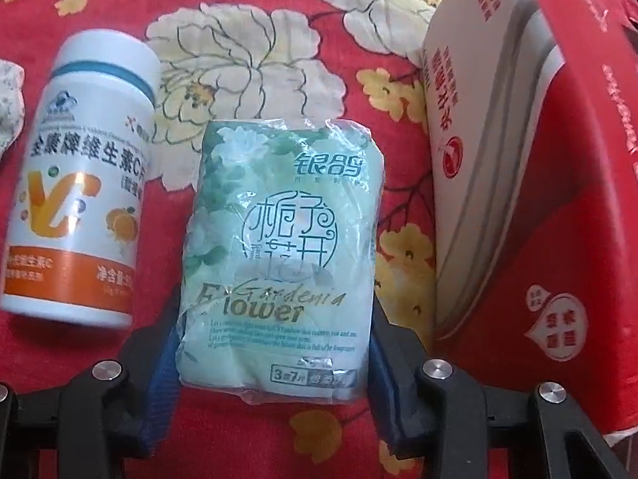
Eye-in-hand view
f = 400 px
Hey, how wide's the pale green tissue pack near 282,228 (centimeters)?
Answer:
4.9 centimeters.
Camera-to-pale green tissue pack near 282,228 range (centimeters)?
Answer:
10.0 centimeters.
